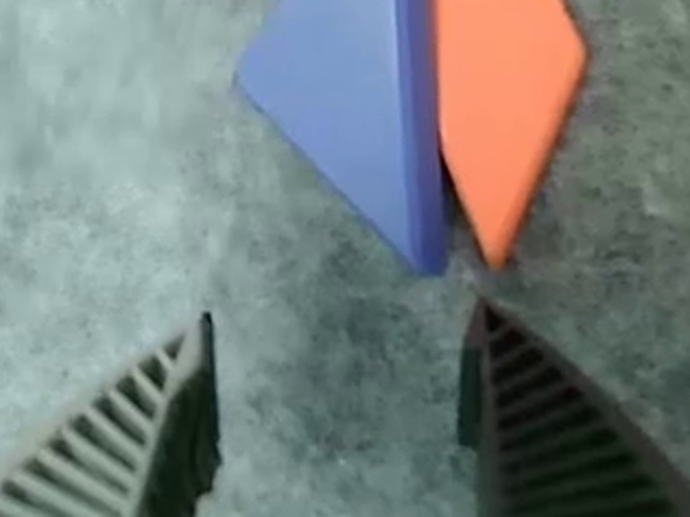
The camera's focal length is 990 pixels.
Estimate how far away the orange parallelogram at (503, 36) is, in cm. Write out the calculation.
Actual size: about 1.9 cm
Endpoints: (435, 40), (579, 32)
Size in the image = sqrt((579 - 435)^2 + (40 - 32)^2) = 144 px
Depth = focal length * actual size / size in the image = 990 * 1.9 / 144 = 13.1 cm
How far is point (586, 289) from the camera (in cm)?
13.9
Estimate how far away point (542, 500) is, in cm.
9.1
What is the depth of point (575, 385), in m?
0.106
